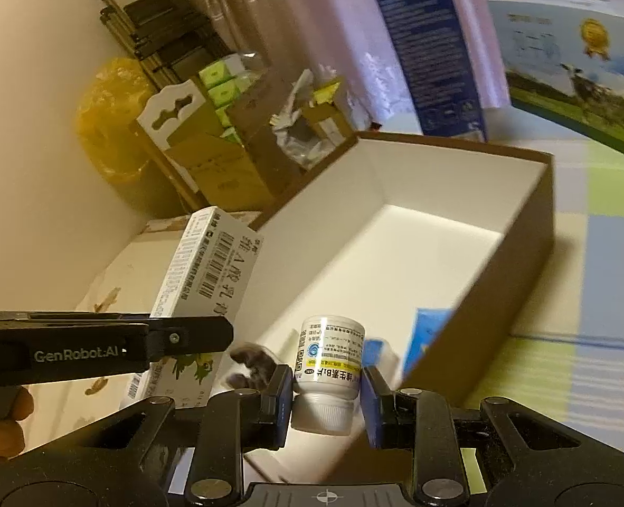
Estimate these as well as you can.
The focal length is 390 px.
Query: Where in the image can you see any bag?
Result: 116,127
Query: Judging by depth only, is the brown box at 533,232 nearer to the viewer than pixel 207,437? Write 1 for yes and 0 for no.
Result: 0
Query: Need depth of pixel 119,304 from the camera. (Unit: cm) Say it as you would aloud.
Result: One hundred twenty-five centimetres
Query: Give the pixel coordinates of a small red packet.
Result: No small red packet in this image
Query: Point to the small white pill bottle.
Result: 328,364
Query: distance between pixel 111,123 and pixel 470,27? (Unit: cm) Say it as you would aloud.
Result: One hundred thirty-four centimetres
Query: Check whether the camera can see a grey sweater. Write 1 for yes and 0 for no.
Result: 0
